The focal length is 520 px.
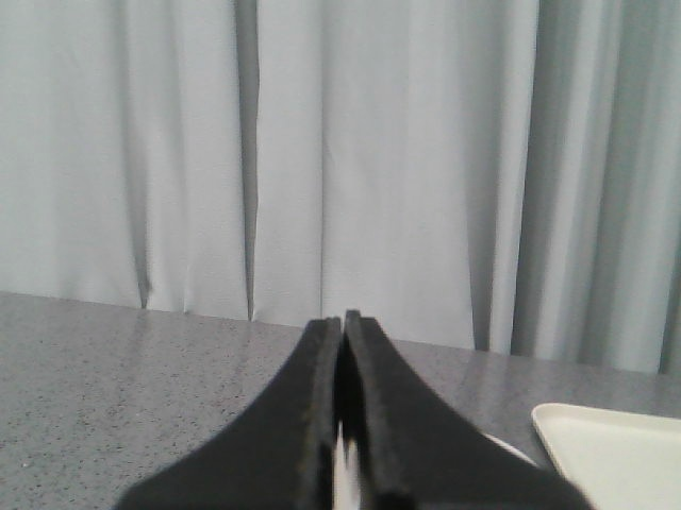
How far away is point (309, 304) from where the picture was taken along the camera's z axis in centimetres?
65.4

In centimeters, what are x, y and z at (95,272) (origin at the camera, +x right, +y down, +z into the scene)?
(-31.9, 5.3, 68.1)

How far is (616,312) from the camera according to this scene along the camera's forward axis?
0.64 m

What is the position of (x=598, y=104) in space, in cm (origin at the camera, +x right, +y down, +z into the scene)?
(30.2, -14.9, 61.9)

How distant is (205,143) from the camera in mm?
637

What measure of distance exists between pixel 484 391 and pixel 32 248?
0.59m

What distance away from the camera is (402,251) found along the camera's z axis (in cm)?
64.6

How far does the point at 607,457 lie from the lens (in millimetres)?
396

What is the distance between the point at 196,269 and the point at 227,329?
9.4 centimetres

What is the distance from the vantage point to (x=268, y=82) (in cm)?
61.6

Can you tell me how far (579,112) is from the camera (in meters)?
0.62

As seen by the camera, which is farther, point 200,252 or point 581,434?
point 200,252

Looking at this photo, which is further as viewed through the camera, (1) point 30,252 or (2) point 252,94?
(1) point 30,252

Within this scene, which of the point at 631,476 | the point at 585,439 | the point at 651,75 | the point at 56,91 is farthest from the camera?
the point at 56,91

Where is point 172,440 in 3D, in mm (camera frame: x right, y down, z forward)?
(-117, 146, 366)

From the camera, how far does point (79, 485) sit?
1.006 ft

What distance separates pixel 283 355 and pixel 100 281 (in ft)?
0.95

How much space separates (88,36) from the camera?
2.105ft

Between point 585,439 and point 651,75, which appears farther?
point 651,75

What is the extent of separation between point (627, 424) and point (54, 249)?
0.67 metres

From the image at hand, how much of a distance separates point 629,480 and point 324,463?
38.4 cm

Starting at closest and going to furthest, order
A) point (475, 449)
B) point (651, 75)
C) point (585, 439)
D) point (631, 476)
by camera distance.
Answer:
1. point (475, 449)
2. point (631, 476)
3. point (585, 439)
4. point (651, 75)

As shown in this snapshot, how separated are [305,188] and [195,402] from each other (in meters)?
0.29
